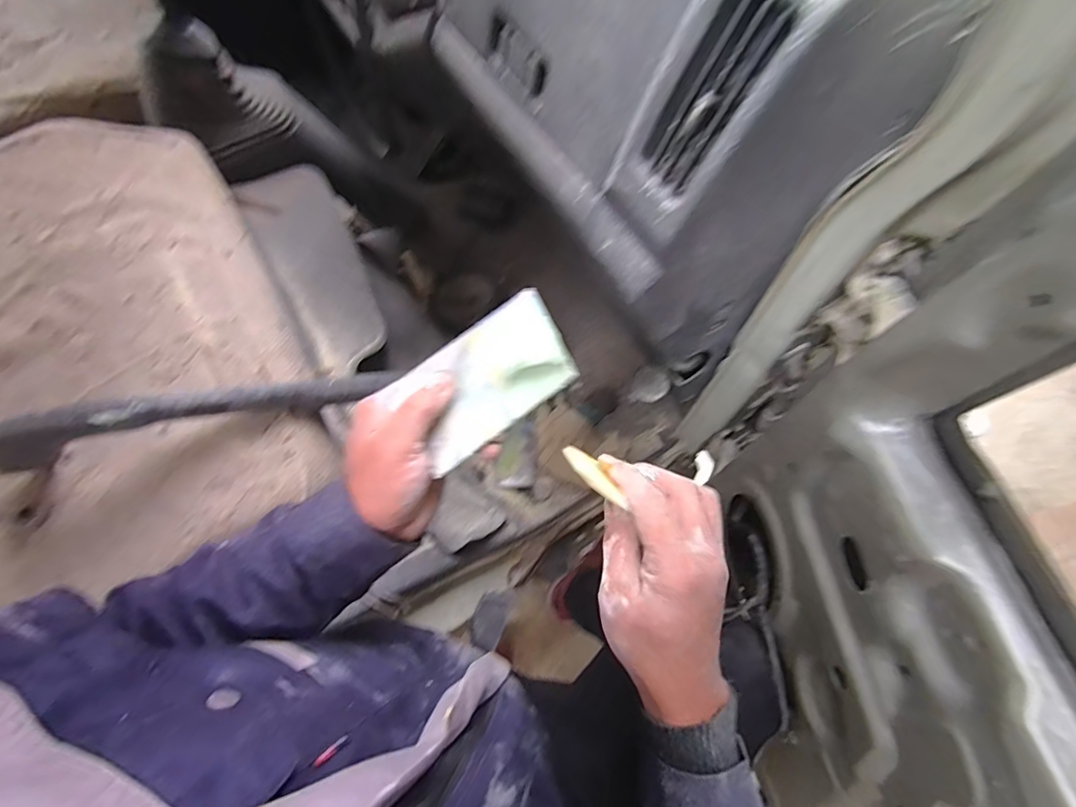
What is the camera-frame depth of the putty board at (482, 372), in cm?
35.8
